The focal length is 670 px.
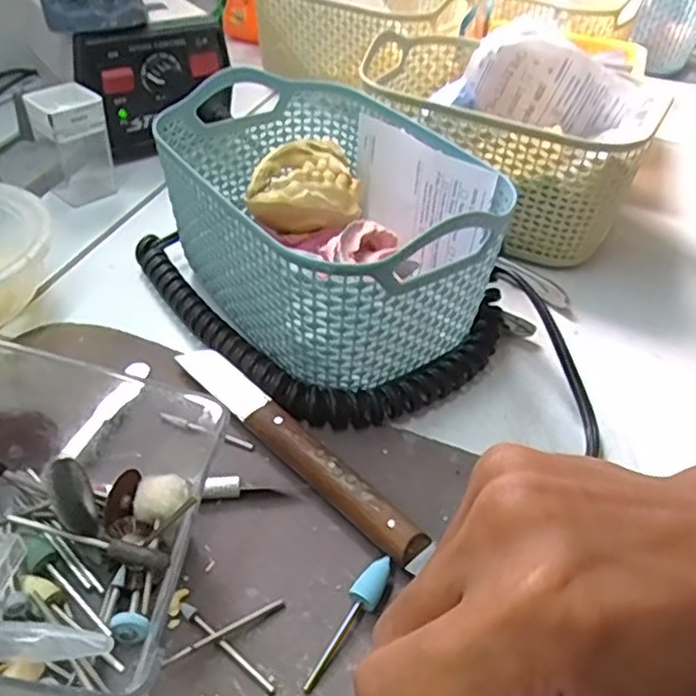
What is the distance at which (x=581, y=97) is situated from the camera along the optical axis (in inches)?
16.45

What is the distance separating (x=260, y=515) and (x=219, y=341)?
3.64 inches

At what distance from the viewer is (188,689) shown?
0.686 ft

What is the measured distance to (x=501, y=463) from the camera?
0.17 m

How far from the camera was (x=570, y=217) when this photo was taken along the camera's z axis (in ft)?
1.20

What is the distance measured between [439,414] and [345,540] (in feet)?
0.27

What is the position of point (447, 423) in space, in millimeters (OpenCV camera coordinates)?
(45, 34, 303)

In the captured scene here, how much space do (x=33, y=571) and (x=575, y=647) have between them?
0.16m

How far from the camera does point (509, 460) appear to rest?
175mm

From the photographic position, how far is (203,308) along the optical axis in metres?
0.33

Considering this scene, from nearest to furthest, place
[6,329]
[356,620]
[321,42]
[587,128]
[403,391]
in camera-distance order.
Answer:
1. [356,620]
2. [403,391]
3. [6,329]
4. [587,128]
5. [321,42]

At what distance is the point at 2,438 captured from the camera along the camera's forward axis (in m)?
0.25

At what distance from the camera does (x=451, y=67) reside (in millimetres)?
456

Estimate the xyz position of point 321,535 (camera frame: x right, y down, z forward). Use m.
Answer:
(-0.010, 0.070, 0.253)

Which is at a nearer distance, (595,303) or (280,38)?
(595,303)

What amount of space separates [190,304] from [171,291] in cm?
1.8

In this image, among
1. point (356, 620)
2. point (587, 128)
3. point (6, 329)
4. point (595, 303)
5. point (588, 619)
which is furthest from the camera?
point (587, 128)

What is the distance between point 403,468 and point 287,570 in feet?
0.21

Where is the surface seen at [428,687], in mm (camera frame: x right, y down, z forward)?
(17, 73, 145)

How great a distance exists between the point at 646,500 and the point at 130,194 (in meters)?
0.36

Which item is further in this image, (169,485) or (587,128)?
(587,128)

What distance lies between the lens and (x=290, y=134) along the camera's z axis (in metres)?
0.38

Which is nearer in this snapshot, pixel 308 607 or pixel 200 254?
pixel 308 607
